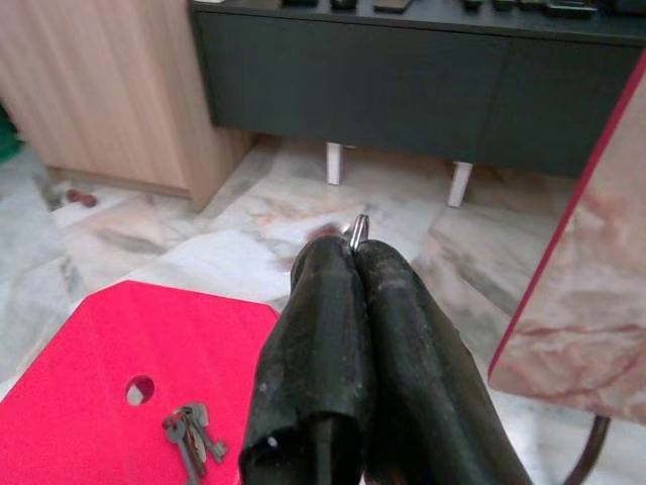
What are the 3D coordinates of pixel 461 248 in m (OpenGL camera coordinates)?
(0.393, -0.028, -1.133)

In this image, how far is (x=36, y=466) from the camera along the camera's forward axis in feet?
1.182

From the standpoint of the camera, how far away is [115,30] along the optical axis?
0.911 meters

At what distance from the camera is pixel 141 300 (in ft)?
1.602

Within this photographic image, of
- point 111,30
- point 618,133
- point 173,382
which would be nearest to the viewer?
point 618,133

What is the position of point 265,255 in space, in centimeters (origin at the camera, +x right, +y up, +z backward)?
(-15.4, -4.8, -112.3)

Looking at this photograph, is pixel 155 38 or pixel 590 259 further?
pixel 155 38

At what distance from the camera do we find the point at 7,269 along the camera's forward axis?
1084mm

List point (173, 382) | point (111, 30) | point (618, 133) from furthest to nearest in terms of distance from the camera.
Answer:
point (111, 30)
point (173, 382)
point (618, 133)

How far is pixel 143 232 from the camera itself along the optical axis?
1.184m

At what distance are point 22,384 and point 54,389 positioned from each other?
35 mm

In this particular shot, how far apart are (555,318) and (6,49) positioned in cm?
134.4

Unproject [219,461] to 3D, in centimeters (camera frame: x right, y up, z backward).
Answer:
(-8.9, -19.5, -35.2)

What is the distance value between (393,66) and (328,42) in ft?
0.530

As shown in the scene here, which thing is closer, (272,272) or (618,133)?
(618,133)

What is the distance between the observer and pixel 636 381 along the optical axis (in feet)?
1.725

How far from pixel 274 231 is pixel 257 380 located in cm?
113.6

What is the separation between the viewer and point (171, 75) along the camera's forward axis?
1000mm

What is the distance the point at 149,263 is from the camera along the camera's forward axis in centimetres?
109.7

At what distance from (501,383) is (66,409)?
0.560 meters

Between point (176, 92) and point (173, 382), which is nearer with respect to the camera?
point (173, 382)

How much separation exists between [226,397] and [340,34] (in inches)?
32.74

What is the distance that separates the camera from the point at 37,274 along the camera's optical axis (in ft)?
3.517
